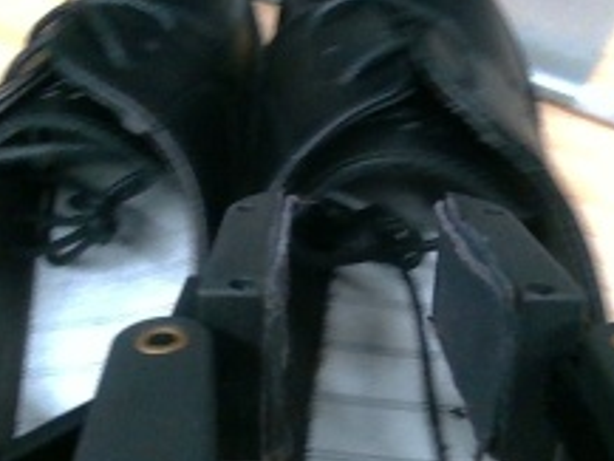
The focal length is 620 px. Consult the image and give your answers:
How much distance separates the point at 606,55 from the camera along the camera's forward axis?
27.0cm

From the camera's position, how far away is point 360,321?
0.655 feet

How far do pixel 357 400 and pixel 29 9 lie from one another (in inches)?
10.32

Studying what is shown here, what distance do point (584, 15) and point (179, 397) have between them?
0.284 meters

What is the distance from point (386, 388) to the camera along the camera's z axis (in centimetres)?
19.2

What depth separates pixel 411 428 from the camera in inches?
7.36

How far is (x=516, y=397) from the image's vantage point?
7.9 cm

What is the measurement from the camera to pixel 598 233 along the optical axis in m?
0.232

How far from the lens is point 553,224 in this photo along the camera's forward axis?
0.407 feet

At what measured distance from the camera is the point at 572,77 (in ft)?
0.858

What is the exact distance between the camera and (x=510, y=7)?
0.938 feet

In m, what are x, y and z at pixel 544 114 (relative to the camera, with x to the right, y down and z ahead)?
(0.100, -0.049, 0.259)

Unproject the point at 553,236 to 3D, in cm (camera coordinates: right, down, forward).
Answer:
(5.0, 0.1, 12.5)

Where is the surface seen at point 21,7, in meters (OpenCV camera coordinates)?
(-0.150, -0.117, 0.316)
